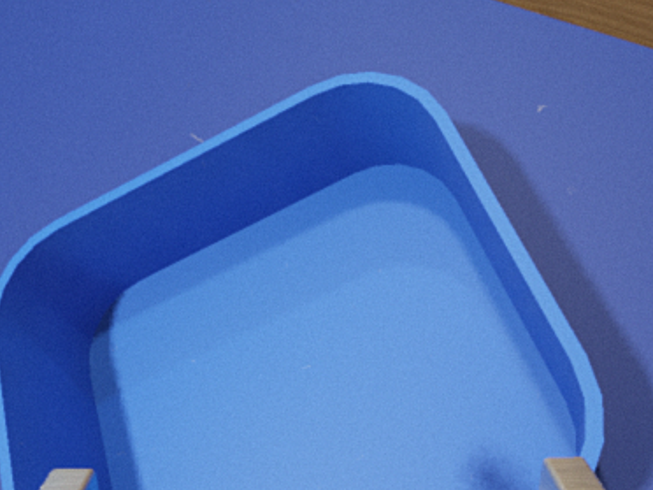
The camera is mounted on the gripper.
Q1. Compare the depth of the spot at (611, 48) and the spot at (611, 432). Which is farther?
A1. the spot at (611, 48)

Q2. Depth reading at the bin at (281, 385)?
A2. approx. 33.9cm

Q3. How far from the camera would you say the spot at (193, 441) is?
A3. approx. 34.1cm

